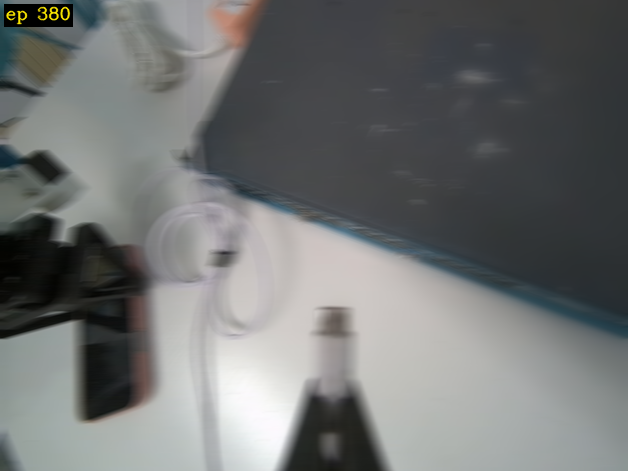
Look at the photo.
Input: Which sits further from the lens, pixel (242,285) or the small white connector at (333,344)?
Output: Pixel (242,285)
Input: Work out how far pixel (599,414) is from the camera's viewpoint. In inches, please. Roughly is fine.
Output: 7 inches
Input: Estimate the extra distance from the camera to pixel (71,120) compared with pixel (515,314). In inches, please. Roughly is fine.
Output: 8 inches
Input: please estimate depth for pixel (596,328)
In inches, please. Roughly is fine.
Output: 7 inches
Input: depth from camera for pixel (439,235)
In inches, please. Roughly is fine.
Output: 8 inches
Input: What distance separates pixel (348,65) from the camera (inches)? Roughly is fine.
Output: 10 inches
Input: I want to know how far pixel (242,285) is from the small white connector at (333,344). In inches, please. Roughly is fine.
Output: 8 inches
